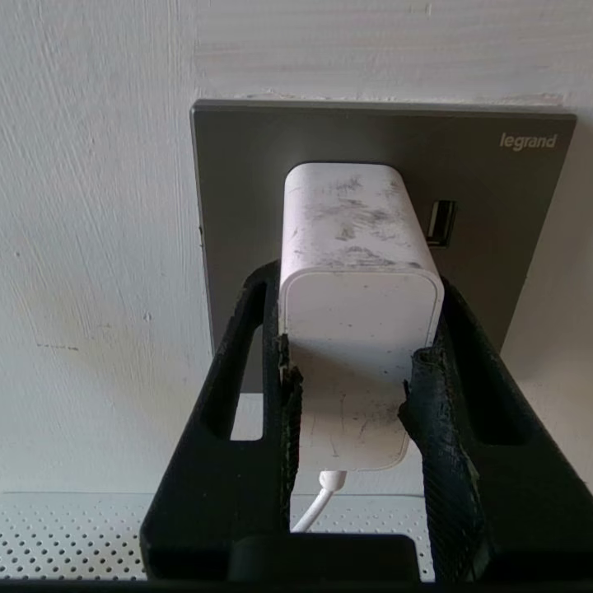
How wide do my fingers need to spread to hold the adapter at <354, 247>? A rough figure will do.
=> 3cm
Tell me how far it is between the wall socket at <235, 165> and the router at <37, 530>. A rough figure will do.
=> 16cm
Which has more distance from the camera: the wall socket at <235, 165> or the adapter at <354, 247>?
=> the wall socket
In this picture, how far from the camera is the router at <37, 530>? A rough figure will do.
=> 20cm
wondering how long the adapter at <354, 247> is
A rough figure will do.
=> 7cm
